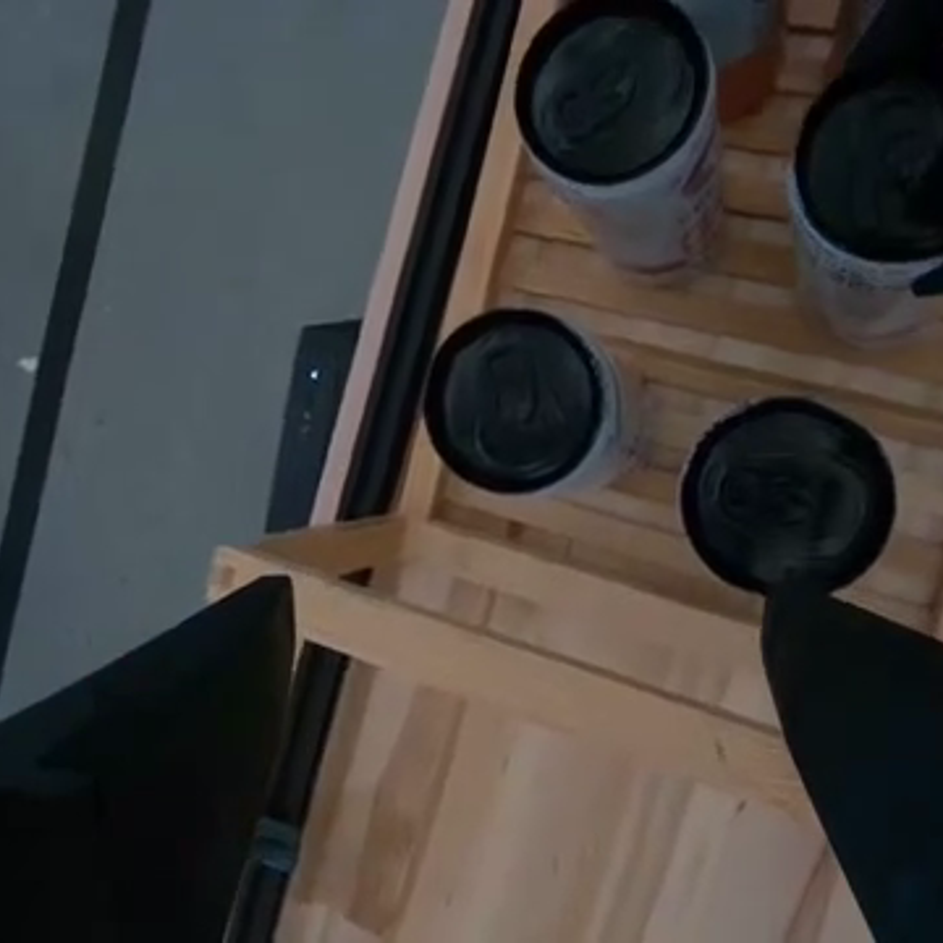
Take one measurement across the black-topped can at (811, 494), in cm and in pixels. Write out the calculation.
Real span: about 5.4 cm
Endpoints: (679, 499), (894, 491)
Apparent span = sqrt((894 - 679)^2 + (499 - 491)^2) = 215 px
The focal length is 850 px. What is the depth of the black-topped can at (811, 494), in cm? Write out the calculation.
Distance from the camera = focal length * real span / apparent span = 850 * 5.4 / 215 = 21.3 cm
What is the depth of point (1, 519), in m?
1.521
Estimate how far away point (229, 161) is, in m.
1.377
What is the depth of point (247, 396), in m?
1.361
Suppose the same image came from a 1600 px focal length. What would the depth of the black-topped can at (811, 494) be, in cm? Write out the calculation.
Distance from the camera = focal length * real span / apparent span = 1600 * 5.4 / 215 = 40.2 cm
